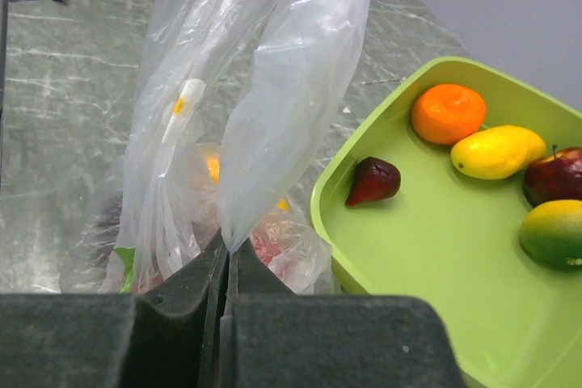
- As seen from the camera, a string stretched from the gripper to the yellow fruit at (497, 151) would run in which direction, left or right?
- Right.
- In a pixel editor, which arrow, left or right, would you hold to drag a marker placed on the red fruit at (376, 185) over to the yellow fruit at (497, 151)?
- Right.
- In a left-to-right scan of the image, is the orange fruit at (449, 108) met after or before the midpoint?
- After.
